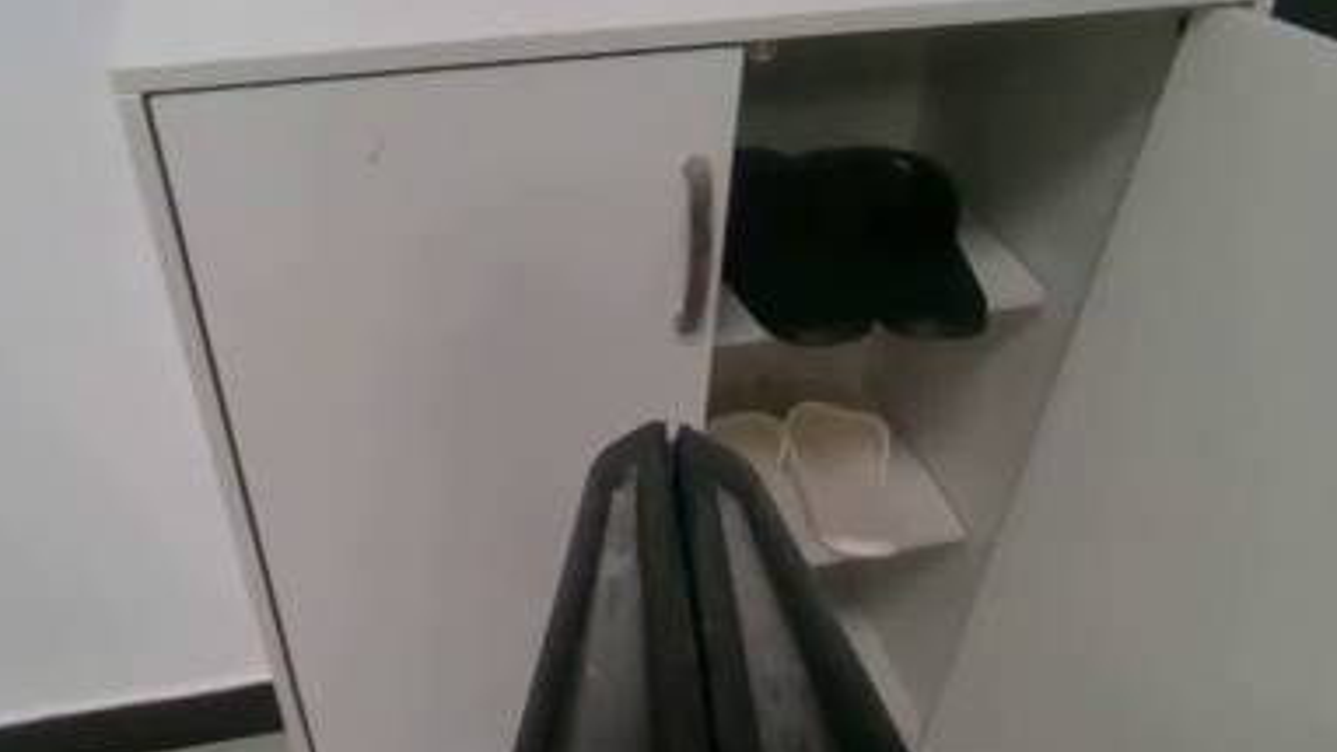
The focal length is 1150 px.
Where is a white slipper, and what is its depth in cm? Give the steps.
Pixel: (834, 435)
Opposite edges: (795, 485), (882, 476)
Size in the image = sqrt((882 - 795)^2 + (485 - 476)^2) = 87 px
Actual size: about 7.6 cm
Depth = focal length * actual size / size in the image = 1150 * 7.6 / 87 = 100.5 cm
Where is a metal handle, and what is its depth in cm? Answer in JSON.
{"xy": [701, 166], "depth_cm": 56.1}
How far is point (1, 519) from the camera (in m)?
0.981
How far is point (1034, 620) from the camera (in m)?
0.896
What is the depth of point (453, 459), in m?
0.650
